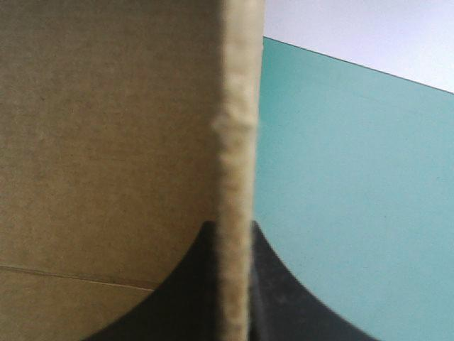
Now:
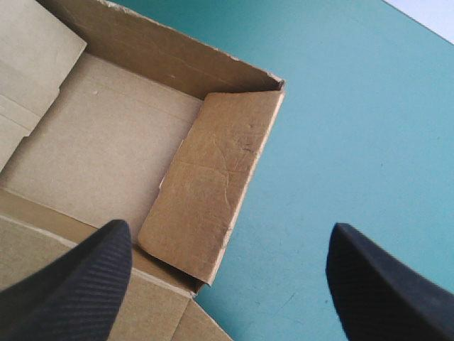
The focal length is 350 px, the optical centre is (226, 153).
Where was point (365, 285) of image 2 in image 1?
on the gripper
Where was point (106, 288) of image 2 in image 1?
on the gripper
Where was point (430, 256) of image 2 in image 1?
out of view
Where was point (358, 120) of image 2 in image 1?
[354, 176]
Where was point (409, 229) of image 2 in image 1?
[436, 280]
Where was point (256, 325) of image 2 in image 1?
out of view
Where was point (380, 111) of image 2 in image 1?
[375, 164]
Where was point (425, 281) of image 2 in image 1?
on the gripper
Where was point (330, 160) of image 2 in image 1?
[334, 221]
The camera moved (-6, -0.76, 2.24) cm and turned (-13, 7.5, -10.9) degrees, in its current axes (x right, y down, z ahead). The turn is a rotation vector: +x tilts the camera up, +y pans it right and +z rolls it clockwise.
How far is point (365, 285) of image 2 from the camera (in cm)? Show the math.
In image 1: it moves with the camera, so can't triangulate
Depth by eye ≈ 9.4 cm
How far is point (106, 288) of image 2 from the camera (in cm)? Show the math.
In image 1: it moves with the camera, so can't triangulate
Depth by eye ≈ 10.0 cm
